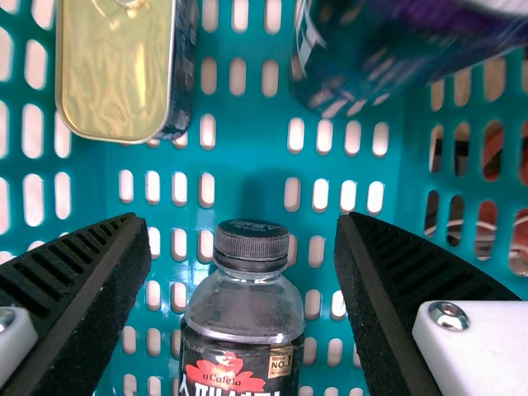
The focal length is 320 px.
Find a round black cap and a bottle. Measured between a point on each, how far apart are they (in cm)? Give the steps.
Round black cap: at (248, 245), depth: about 15.7 cm
Bottle: at (242, 322), depth: about 15.5 cm
Offset across the image: about 3.7 cm
Depth offset = 15.7 - 15.5 = 0.2 cm
Distance = sqrt(offset across the image^2 + depth offset^2) = sqrt(3.7^2 + 0.2^2) = 3.7 cm
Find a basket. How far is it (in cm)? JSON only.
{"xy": [257, 157], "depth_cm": 20.9}
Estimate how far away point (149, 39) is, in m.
0.152
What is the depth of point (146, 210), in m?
0.214
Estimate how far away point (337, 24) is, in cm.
8.5
